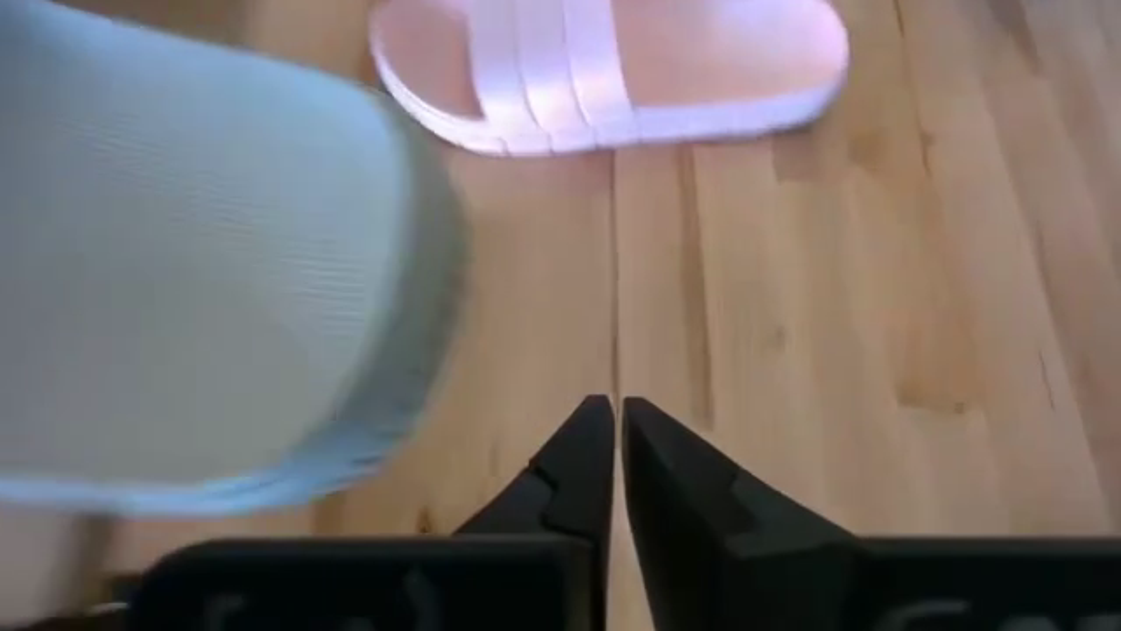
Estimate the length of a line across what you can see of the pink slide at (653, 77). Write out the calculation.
Physical span ~ 23.9 cm
Endpoints: (382, 77), (843, 77)
Span in the image = 843 - 382 = 461 px
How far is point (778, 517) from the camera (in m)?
0.061
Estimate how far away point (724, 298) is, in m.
0.281
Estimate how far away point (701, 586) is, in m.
0.062
